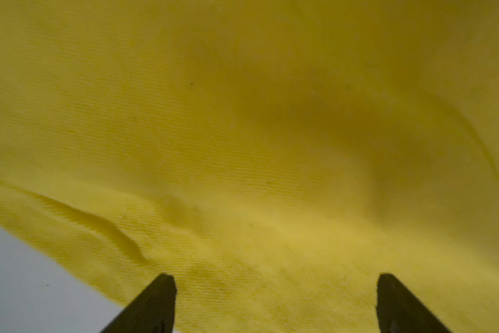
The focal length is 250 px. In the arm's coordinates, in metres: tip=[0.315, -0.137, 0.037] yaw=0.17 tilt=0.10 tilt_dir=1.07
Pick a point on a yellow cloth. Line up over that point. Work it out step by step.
Yellow cloth: pixel (274, 113)
Where the gripper would land: (271, 239)
Offset right in the picture ≈ 0.002 m
Offset up in the picture ≈ 0.058 m
Picture right, in the arm's axes = (cos(yaw), sin(yaw)) = (cos(0.17), sin(0.17)) = (0.986, 0.169)
Picture up, in the arm's axes = (-sin(yaw), cos(yaw)) = (-0.169, 0.986)
Move = offset right × picture right + offset up × picture up = 0.002 × (0.986, 0.169) + 0.058 × (-0.169, 0.986) = (-0.008, 0.058) m
Target = tip + move = (0.315, -0.137) + (-0.008, 0.058) = (0.307, -0.079) m
Distance to move = √((-0.008)² + 0.058²) = 0.059 m
Lined up already (within 0.02 m)? 0.059 ≥ 0.02, so no
